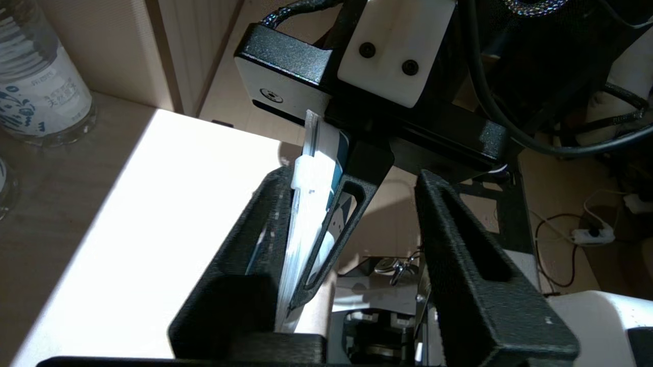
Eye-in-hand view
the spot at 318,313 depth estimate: 10.9 inches
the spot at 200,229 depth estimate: 11.2 inches
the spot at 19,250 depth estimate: 9.7 inches
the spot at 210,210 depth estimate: 11.6 inches
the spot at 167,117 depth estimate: 12.9 inches
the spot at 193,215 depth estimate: 11.4 inches
